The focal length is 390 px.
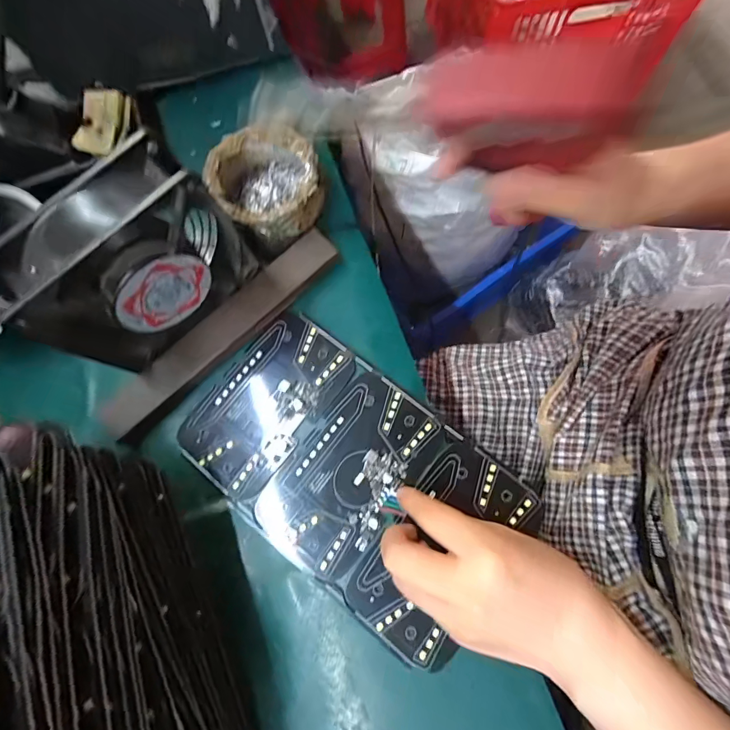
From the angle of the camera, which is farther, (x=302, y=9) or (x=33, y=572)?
(x=302, y=9)

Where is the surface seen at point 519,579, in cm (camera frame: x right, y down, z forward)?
(7.3, 10.1, 18.3)

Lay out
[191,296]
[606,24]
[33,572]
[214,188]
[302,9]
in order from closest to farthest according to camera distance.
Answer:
[33,572] < [191,296] < [214,188] < [606,24] < [302,9]

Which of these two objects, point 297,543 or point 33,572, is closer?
point 33,572

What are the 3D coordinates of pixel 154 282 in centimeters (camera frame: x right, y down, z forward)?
(-12.5, -4.9, 22.9)

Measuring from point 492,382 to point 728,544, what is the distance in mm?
219

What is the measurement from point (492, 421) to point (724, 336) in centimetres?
19.0

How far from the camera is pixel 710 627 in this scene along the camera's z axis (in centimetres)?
18.0

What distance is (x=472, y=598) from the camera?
0.603 feet

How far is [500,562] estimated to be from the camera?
0.602 feet

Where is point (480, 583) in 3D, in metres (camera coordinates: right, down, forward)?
(0.055, 0.103, 0.183)

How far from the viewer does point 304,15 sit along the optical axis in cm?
132.4

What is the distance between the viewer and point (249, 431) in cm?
27.8

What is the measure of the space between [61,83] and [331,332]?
335mm

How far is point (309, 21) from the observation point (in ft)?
4.439

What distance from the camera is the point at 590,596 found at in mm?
199

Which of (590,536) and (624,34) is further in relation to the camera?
(624,34)

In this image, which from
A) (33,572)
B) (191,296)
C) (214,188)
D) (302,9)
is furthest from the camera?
(302,9)

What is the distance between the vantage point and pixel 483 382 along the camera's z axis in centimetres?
37.9

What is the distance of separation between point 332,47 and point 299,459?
1736mm

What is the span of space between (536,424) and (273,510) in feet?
0.814

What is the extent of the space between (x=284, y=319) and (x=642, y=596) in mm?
330

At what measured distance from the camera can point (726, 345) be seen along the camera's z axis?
19.5 cm
